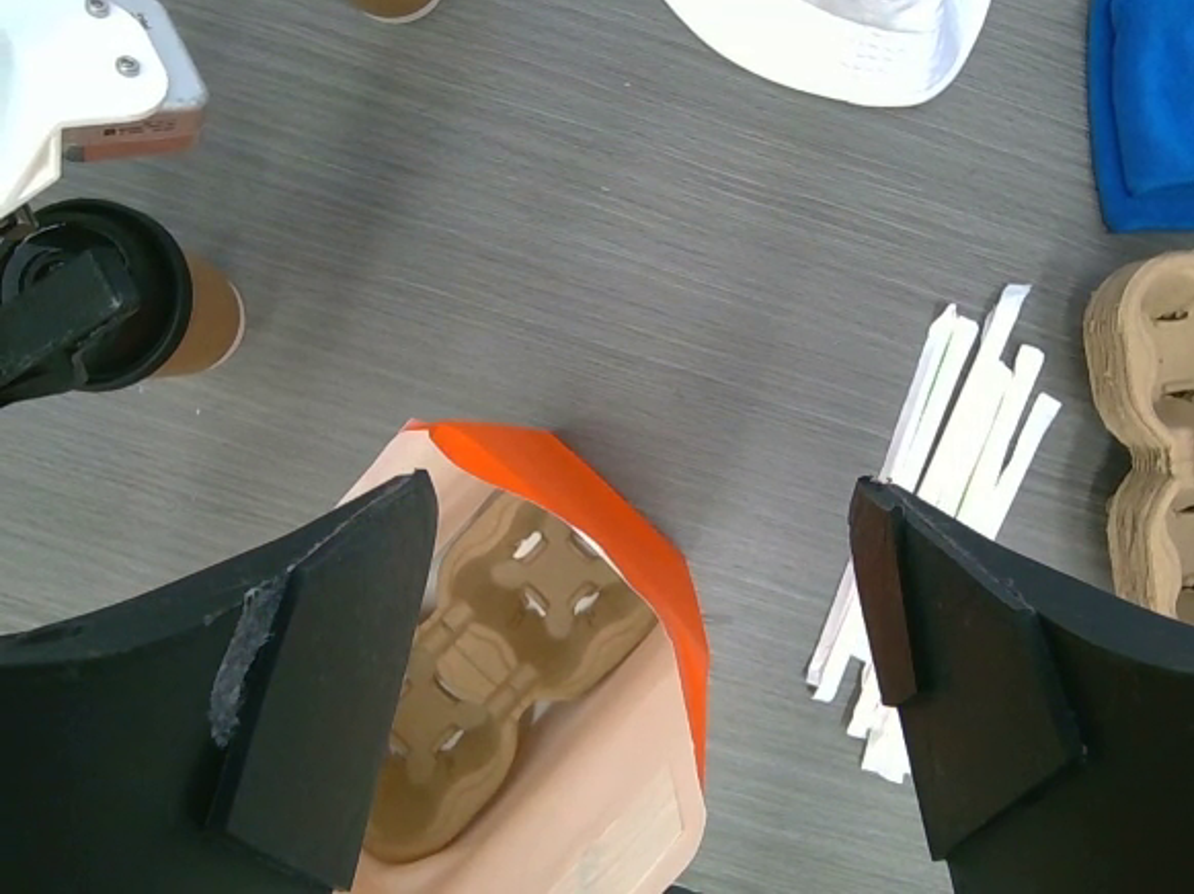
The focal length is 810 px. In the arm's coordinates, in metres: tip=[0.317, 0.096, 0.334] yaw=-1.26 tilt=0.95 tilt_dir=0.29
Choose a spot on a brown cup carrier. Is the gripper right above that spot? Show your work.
Brown cup carrier: pixel (536, 618)
Going straight down, the gripper lands at: (631, 471)
Error right in the image ≈ -0.053 m
Error up in the image ≈ -0.083 m
Image right, in the arm's axes = (cos(yaw), sin(yaw)) = (cos(-1.26), sin(-1.26)) = (0.306, -0.952)
Image up, in the arm's axes = (-sin(yaw), cos(yaw)) = (0.952, 0.306)
Move = error right × image right + error up × image up = -0.053 × (0.306, -0.952) + (-0.083) × (0.952, 0.306) = (-0.095, 0.025) m
Goal = tip + move = (0.317, 0.096) + (-0.095, 0.025) = (0.222, 0.121) m
Distance to move = √((-0.095)² + 0.025²) = 0.098 m
Lined up (within 0.02 m)? 0.098 ≥ 0.02, so no
